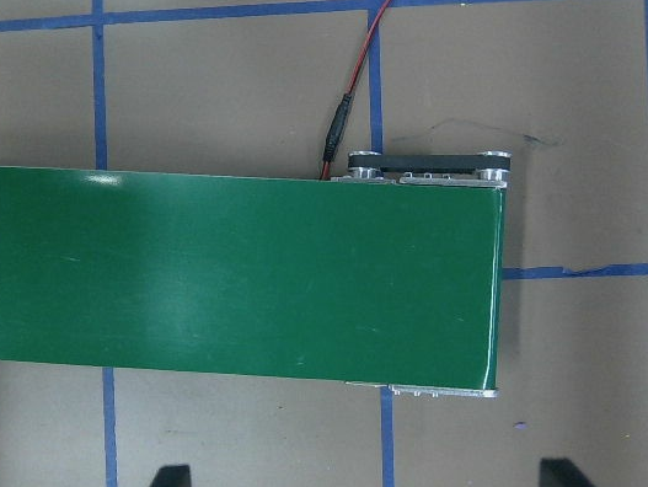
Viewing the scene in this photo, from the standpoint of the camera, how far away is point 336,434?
1.629 ft

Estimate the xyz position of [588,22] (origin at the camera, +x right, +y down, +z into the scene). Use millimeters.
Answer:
(228, -190, 494)

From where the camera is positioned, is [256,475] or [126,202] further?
[256,475]

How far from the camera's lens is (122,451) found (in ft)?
1.65

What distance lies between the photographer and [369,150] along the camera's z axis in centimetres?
49.9

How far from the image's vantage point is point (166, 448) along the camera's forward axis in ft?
1.65

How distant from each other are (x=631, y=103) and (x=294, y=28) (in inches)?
11.75

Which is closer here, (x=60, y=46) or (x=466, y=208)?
(x=466, y=208)

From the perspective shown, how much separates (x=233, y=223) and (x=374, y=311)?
127 millimetres

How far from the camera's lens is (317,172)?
1.642 ft

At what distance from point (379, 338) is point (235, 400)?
6.09 inches

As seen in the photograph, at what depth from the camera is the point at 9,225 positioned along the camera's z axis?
43.8 cm

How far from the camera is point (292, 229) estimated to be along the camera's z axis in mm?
434

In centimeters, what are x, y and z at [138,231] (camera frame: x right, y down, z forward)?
(-14.3, -0.9, 43.8)

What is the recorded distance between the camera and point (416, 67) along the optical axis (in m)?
0.50

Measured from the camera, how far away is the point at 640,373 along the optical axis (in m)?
0.49

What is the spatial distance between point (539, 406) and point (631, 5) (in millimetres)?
355

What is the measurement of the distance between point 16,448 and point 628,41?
64.9 centimetres

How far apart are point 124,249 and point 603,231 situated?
39.9cm

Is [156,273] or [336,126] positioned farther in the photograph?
[336,126]

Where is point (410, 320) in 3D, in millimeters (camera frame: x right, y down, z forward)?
(65, 58, 429)
